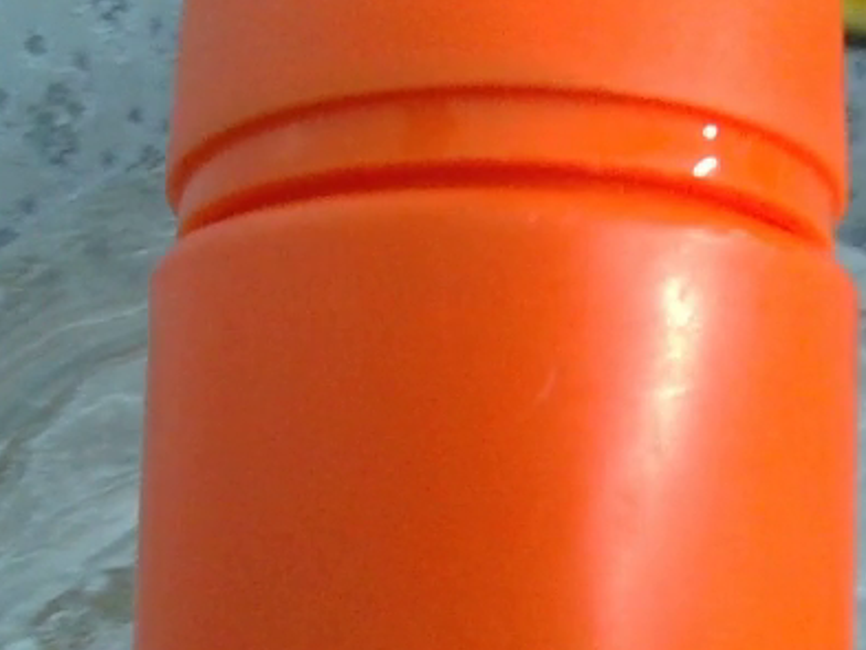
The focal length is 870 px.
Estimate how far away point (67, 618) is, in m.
0.337
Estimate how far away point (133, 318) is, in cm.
44.8
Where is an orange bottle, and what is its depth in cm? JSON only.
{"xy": [499, 565], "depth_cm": 4.9}
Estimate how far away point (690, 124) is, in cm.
5.3
